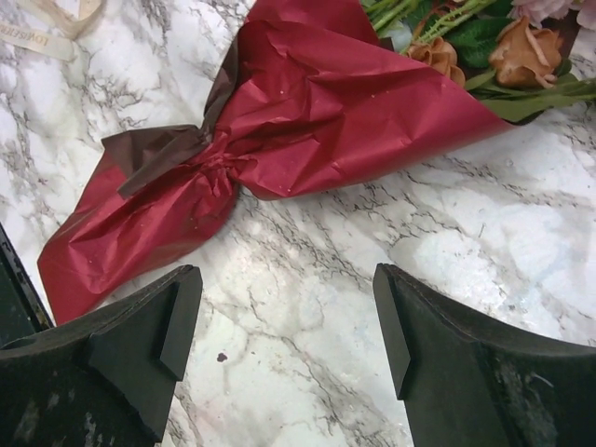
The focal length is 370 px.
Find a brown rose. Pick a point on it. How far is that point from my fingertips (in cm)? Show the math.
Where the fingertips would meet: at (286, 274), depth ≈ 14.9 cm
Brown rose: at (526, 56), depth ≈ 22.5 cm
Ahead = object depth - fingertip depth = 22.5 - 14.9 = 7.6 cm
Right of the fingertips ≈ 14.7 cm
Down from the fingertips ≈ -12.5 cm
Straight-line distance = sqrt(ahead^2 + right^2 + down^2) = sqrt(7.6^2 + 14.7^2 + (-12.5)^2) = 20.7 cm
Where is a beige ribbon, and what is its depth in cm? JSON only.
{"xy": [57, 47], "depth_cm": 42.5}
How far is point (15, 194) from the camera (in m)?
0.42
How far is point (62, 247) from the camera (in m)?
0.28
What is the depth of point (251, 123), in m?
0.26
